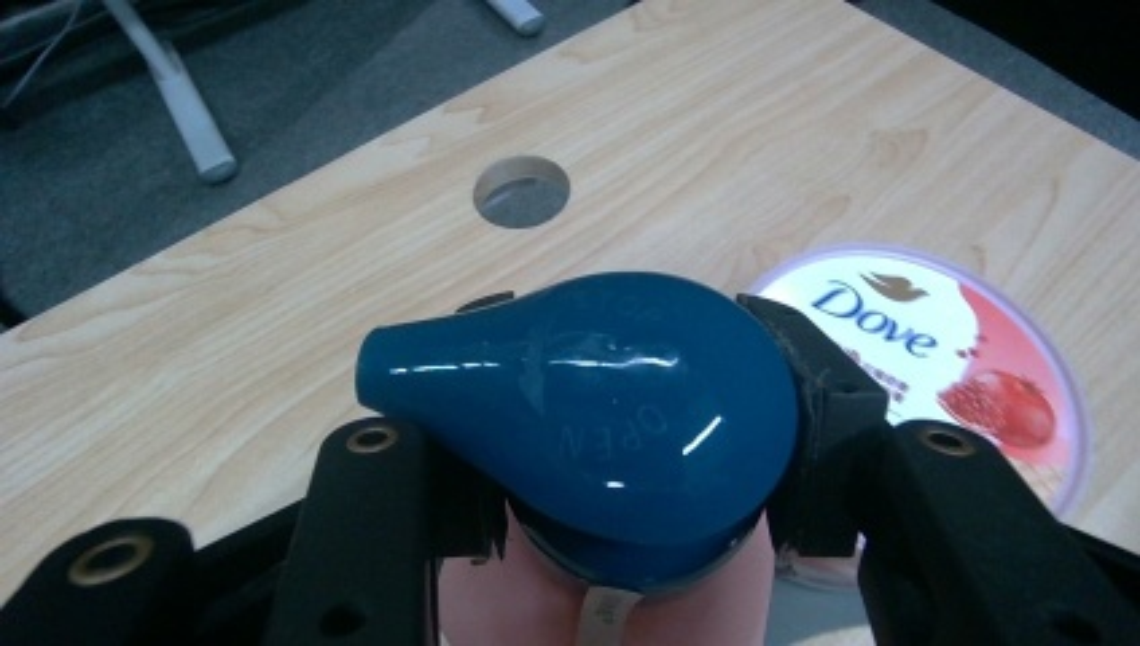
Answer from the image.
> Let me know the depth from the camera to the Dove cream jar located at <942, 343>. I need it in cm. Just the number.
16.6
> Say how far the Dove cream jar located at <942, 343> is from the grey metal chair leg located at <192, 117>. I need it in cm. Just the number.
146.2
